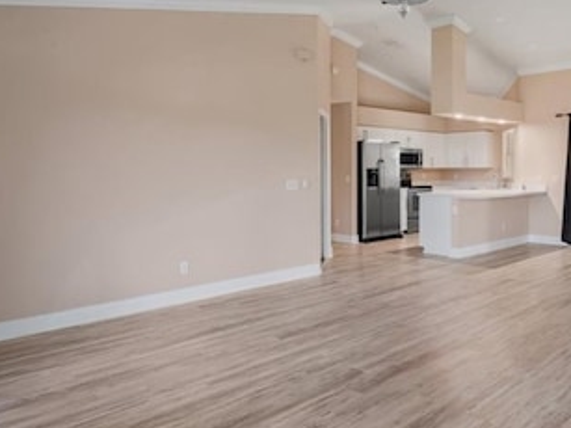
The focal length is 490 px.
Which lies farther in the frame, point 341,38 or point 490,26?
point 341,38

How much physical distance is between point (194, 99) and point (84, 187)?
130 centimetres

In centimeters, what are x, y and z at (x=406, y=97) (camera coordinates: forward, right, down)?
(990, 256, -245)

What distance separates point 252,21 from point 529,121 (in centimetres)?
535

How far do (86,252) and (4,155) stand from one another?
1.03 m

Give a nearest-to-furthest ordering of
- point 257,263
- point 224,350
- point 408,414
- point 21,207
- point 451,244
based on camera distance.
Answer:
point 408,414
point 224,350
point 21,207
point 257,263
point 451,244

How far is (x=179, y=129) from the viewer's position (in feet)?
17.4

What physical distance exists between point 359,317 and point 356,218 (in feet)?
14.9

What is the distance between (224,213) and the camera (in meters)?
5.58

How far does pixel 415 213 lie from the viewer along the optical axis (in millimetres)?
9789

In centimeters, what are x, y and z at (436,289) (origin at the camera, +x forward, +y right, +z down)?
(536, 171, 85)

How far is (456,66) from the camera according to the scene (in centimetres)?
651

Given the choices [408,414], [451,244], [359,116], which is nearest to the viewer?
[408,414]

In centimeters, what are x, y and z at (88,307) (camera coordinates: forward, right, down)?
(506, -165, 80)

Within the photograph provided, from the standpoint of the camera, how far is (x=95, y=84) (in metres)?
4.97

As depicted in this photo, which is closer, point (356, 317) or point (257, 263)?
point (356, 317)

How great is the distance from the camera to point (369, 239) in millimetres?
9080

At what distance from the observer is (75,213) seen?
4.98 m

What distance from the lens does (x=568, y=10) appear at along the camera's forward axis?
18.4 ft

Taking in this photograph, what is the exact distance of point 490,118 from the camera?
7373 mm

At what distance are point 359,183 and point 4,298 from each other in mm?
5570

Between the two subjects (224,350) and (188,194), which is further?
(188,194)

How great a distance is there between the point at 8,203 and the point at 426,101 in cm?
796
